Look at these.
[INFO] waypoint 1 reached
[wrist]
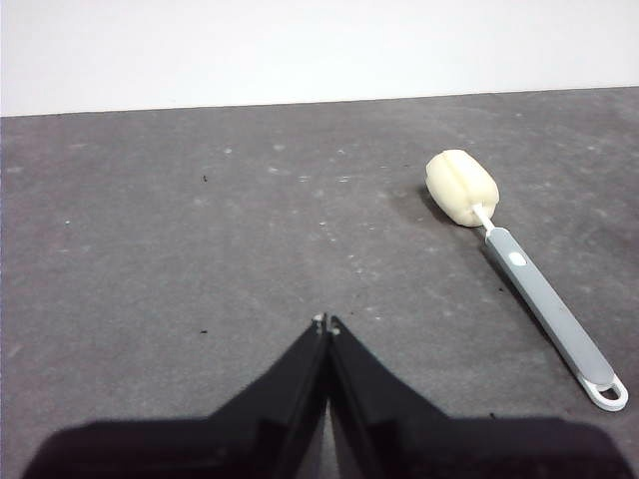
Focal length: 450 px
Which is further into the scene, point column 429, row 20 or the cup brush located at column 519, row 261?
That's point column 429, row 20.
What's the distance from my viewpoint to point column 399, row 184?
Around 50.1 cm.
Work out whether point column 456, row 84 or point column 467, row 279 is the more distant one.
Looks like point column 456, row 84.
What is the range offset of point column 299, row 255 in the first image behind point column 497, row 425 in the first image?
Roughly 31.9 cm farther from the camera.
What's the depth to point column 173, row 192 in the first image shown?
The camera is 47.0 cm from point column 173, row 192 in the first image shown.
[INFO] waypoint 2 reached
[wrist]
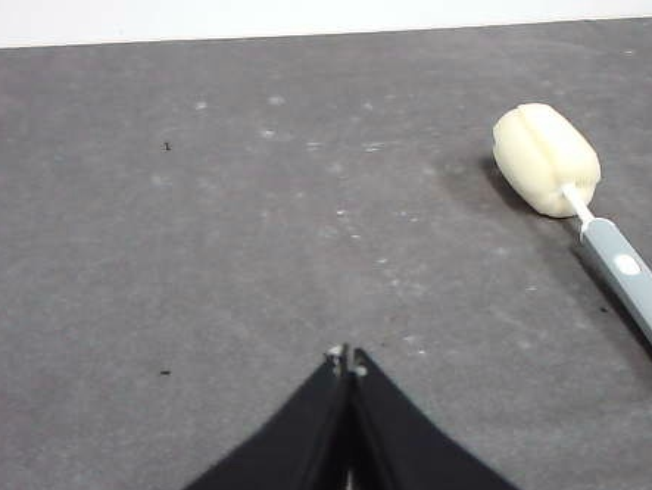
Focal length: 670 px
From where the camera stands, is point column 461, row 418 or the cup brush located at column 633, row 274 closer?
Point column 461, row 418, I think.
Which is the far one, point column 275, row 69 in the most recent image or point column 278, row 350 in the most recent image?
I'd go with point column 275, row 69 in the most recent image.
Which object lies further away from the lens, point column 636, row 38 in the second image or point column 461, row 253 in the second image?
I think point column 636, row 38 in the second image.
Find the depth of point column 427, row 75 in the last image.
Approximately 63.7 cm.
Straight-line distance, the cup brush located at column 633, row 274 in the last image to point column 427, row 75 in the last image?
Around 35.8 cm, point to point.
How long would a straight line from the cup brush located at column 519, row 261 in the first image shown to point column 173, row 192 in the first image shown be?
That's roughly 33.6 cm.
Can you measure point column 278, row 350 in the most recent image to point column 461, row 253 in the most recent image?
It comes to 13.0 cm.
